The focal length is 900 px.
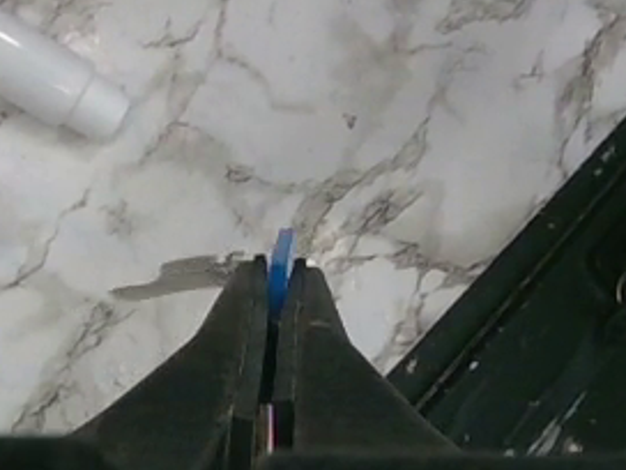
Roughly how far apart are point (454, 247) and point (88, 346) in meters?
0.196

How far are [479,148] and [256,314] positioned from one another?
388mm

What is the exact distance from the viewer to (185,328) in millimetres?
407

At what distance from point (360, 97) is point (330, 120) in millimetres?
22

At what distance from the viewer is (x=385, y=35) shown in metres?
0.473

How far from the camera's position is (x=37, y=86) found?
0.362 m

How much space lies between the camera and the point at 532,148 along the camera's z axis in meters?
0.509

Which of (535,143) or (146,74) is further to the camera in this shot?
(535,143)

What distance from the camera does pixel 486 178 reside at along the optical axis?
492mm

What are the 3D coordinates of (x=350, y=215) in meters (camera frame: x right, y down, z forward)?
(0.019, -0.010, 0.451)

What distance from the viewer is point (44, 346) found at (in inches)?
14.92

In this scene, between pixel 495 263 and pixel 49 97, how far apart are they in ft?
0.826

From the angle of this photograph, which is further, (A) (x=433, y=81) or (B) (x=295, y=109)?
(A) (x=433, y=81)

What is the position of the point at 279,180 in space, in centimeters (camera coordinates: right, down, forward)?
(-1.6, -2.7, 43.6)

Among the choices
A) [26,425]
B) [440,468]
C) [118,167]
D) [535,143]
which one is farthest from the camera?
[535,143]

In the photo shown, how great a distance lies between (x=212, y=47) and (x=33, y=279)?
137mm

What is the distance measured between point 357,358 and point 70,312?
301 mm

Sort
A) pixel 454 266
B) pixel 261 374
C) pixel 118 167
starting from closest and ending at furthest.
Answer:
pixel 261 374, pixel 118 167, pixel 454 266

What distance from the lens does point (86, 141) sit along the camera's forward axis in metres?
0.396

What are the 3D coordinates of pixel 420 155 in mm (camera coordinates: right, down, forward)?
(56, -42, 474)

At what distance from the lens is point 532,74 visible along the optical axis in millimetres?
516

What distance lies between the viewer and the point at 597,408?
1.651ft
